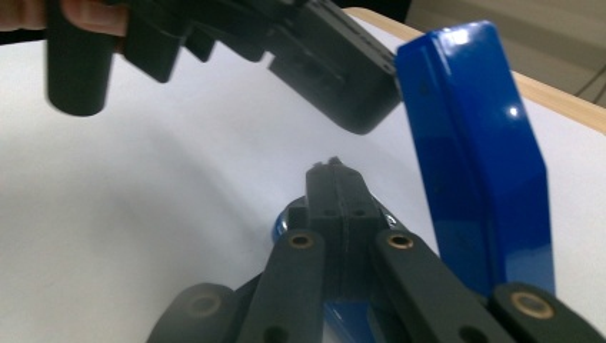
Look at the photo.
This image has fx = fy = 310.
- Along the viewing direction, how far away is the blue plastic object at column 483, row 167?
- I'd say 7.7 cm.
